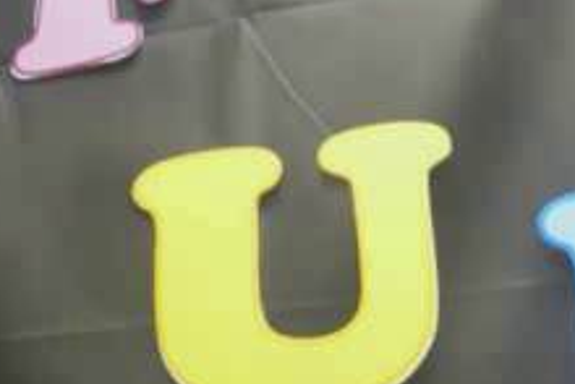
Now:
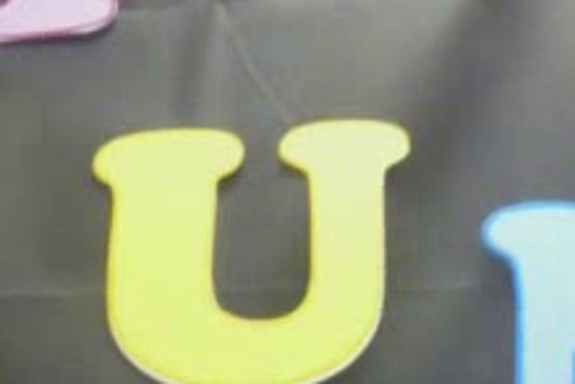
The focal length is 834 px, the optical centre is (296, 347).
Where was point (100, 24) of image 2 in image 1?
[127, 51]
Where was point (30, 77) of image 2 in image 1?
[63, 111]
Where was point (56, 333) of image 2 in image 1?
[109, 367]
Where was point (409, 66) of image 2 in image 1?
[444, 62]
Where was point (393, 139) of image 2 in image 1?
[434, 139]
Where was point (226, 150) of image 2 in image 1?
[264, 166]
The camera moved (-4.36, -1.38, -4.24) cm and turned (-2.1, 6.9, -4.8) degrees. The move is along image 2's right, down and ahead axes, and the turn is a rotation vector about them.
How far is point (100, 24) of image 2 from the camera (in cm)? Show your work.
Same point in image 1: (127, 51)
Lens distortion: too large to triangulate
Depth ≈ 101.0 cm
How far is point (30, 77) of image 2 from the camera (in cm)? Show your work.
Same point in image 1: (63, 111)
Lens distortion: too large to triangulate
Depth ≈ 100.4 cm
